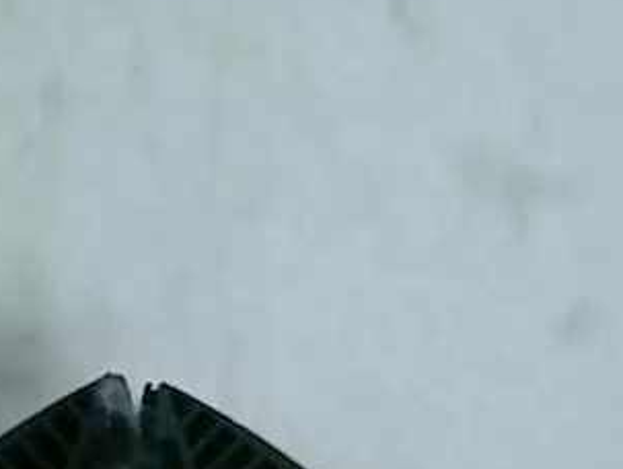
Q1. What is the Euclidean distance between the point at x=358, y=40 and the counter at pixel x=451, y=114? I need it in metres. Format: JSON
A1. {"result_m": 0.021}

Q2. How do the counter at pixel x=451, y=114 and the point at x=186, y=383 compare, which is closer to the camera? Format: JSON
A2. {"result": "point at x=186, y=383"}

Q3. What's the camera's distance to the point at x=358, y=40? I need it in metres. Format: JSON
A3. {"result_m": 0.160}

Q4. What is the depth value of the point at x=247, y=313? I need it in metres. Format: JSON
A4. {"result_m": 0.147}

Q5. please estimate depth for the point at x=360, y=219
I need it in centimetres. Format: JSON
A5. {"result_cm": 15.7}

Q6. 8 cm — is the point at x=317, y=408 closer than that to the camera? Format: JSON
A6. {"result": false}

